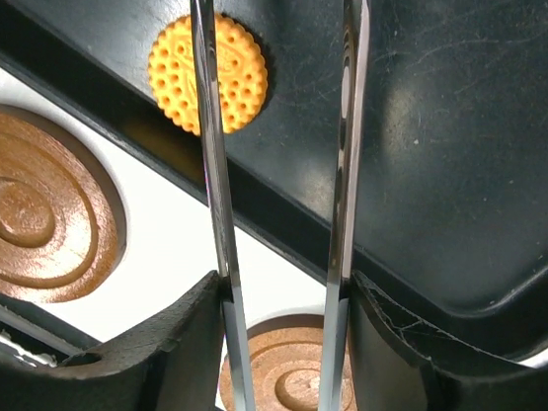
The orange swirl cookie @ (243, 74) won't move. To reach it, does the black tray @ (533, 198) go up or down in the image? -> Up.
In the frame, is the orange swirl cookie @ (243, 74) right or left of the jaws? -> Left.
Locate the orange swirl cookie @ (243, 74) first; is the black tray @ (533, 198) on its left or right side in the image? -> Right.
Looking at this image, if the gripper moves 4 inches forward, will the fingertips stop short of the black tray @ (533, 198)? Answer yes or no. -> No.
